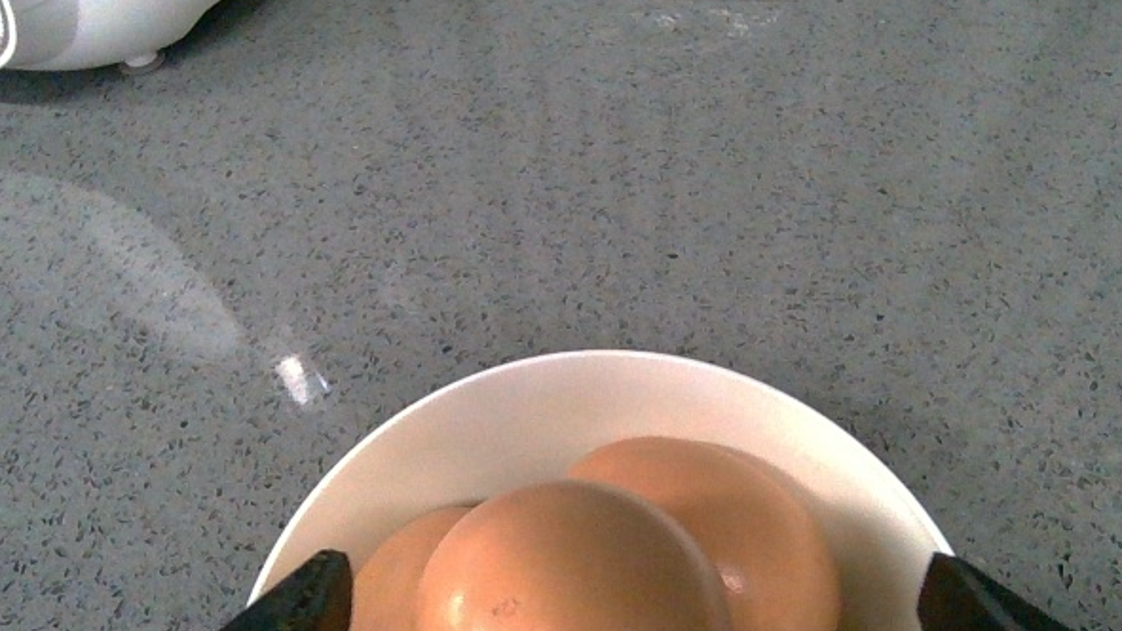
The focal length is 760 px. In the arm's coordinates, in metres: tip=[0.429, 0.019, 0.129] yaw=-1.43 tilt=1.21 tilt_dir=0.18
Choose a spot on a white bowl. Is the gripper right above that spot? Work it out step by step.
White bowl: pixel (585, 401)
Going straight down, the gripper lands at: (622, 576)
Gap right in the picture ≈ -0.006 m
Gap up in the picture ≈ 0.049 m
Picture right, in the arm's axes = (cos(yaw), sin(yaw)) = (cos(-1.43), sin(-1.43)) = (0.140, -0.990)
Picture up, in the arm's axes = (-sin(yaw), cos(yaw)) = (0.990, 0.140)
Move = gap right × picture right + gap up × picture up = -0.006 × (0.140, -0.990) + 0.049 × (0.990, 0.140) = (0.048, 0.013) m
Target = tip + move = (0.429, 0.019) + (0.048, 0.013) = (0.477, 0.032) m
Distance to move = √(0.048² + 0.013²) = 0.050 m
Lined up (within 0.02 m)? 0.050 ≥ 0.02, so no
